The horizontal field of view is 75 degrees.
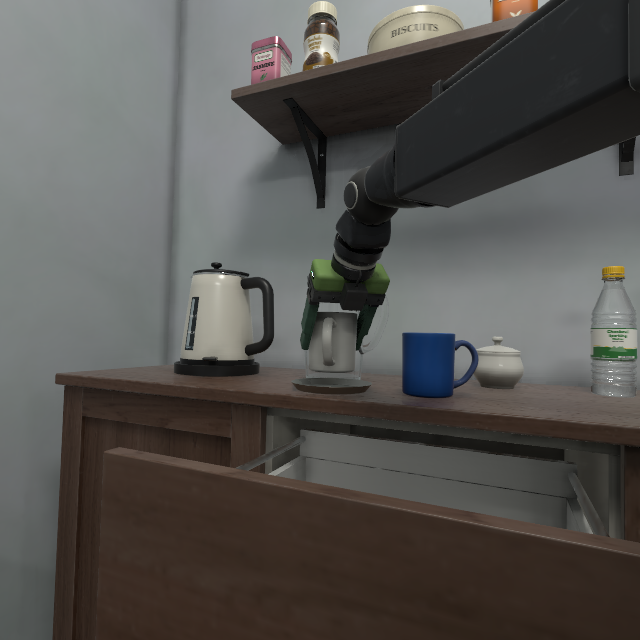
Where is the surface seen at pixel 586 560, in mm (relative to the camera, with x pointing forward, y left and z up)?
(229, -147, -133)

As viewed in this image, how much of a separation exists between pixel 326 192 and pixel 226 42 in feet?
1.956

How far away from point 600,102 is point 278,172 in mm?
980

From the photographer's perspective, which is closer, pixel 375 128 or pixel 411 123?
pixel 411 123

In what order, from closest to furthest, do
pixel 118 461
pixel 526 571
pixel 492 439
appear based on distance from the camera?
pixel 526 571
pixel 118 461
pixel 492 439

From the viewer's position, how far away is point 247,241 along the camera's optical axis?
1176mm

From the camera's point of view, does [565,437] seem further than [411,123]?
Yes

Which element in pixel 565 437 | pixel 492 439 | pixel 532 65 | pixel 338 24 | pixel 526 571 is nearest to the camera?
pixel 526 571

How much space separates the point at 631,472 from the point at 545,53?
0.428 m

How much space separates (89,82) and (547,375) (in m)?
1.270

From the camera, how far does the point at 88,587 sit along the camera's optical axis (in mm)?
784

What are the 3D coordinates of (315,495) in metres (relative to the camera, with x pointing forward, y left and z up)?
(0.296, 0.003, -0.125)

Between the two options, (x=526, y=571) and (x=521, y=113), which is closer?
(x=526, y=571)

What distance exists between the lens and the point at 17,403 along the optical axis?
882mm

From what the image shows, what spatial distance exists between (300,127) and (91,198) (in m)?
0.549

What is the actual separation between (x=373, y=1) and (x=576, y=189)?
697 mm

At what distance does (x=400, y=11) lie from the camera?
2.605 feet

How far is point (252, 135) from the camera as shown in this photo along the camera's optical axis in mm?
1184

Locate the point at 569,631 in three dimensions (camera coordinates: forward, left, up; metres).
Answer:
(0.231, -0.139, -0.174)

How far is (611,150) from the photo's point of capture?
32.81 inches

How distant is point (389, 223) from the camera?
0.553 meters

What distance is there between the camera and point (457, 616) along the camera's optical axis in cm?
25.5

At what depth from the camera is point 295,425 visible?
0.724m
